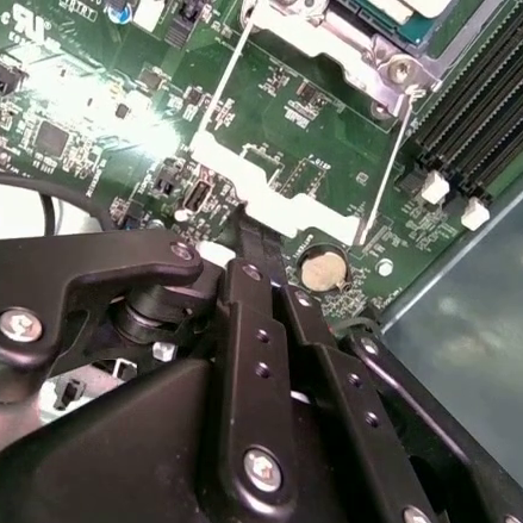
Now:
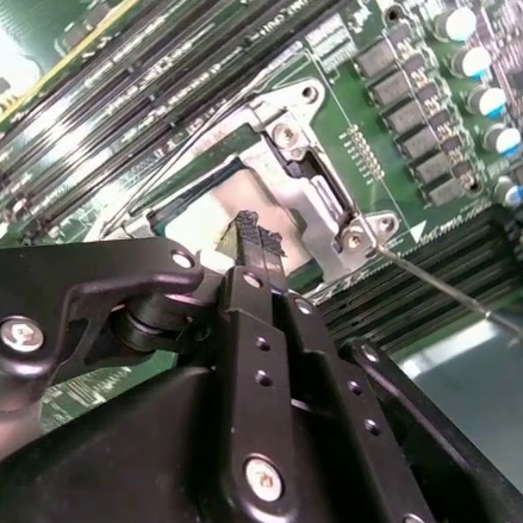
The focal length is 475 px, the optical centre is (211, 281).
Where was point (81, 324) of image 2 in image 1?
on the gripper
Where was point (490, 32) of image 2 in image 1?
out of view
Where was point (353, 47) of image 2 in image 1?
out of view
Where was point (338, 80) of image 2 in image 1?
out of view
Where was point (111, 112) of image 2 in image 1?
out of view
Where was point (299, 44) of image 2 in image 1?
out of view
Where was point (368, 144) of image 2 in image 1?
out of view
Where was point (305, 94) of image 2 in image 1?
out of view
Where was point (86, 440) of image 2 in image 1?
on the gripper
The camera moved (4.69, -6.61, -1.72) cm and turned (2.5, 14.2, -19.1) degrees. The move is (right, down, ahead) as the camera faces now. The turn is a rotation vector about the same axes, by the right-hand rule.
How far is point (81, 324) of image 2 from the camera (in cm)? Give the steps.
In image 1: it moves with the camera, so can't triangulate
Depth ~ 9.7 cm
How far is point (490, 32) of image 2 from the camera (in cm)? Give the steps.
In image 1: out of view, so can't triangulate
Depth ~ 14.2 cm
